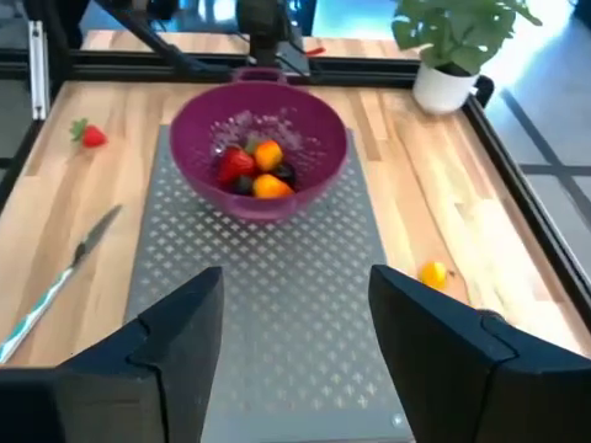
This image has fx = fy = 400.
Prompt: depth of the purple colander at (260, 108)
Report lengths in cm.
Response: 38.7

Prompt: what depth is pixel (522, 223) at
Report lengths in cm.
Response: 59.0

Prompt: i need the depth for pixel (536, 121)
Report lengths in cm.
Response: 224.9

